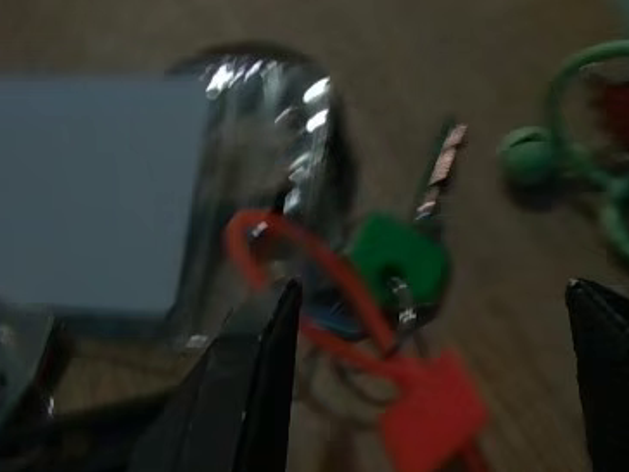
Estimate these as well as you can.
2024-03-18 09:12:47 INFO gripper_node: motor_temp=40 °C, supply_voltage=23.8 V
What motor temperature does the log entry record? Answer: The log entry records a motor temperature of 40 °C.
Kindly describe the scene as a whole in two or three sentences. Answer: Several small items lie on a brownish surface in poor light, and the image is blurred. A key with a green head and a red looped tag are near the centre, with a flat pale rectangle and a glossy object to the left and a green curved item at the upper right. Two dark gripper fingers extend into view from the bottom and the right.
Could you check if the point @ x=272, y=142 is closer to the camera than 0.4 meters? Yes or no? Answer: yes
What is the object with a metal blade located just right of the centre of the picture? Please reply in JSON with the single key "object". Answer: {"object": "key with a green head"}
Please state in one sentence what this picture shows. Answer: The picture is a dim, blurred view of a wooden-looking surface holding a key with a green head, a red looped tag, a pale rectangular item, a shiny clear or metallic object and part of a green ringed object, with dark gripper fingers at the lower edge.
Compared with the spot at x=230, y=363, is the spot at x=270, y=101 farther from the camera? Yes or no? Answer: yes
